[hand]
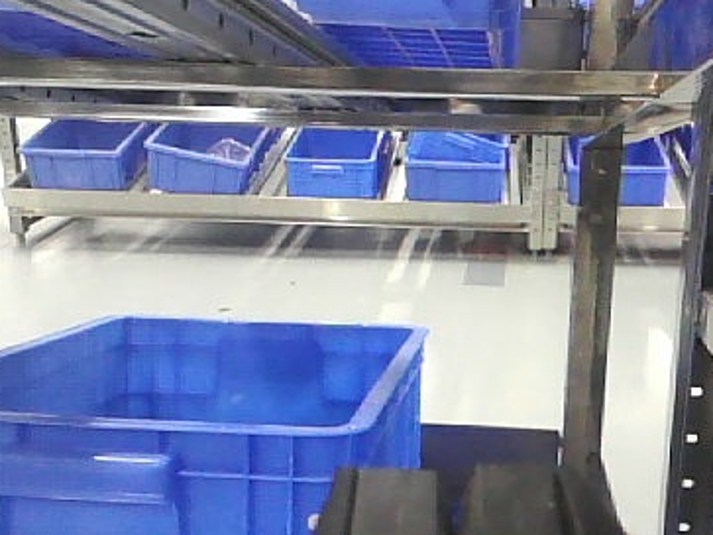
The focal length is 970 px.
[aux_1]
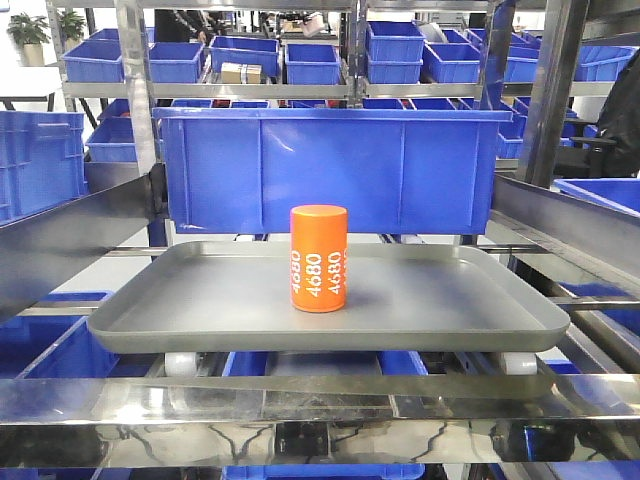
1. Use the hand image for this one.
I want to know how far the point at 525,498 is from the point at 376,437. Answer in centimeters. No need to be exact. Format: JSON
{"answer_cm": 50}
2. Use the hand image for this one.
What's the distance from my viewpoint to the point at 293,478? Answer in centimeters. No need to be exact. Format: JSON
{"answer_cm": 58}
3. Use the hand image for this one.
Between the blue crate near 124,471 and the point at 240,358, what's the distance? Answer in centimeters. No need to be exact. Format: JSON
{"answer_cm": 38}
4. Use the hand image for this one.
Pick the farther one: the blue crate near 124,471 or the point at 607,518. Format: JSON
{"answer": "blue crate near 124,471"}
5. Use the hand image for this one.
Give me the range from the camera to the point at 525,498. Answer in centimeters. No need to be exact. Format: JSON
{"answer_cm": 11}
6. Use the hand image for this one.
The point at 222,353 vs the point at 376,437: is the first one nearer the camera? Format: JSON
{"answer": false}
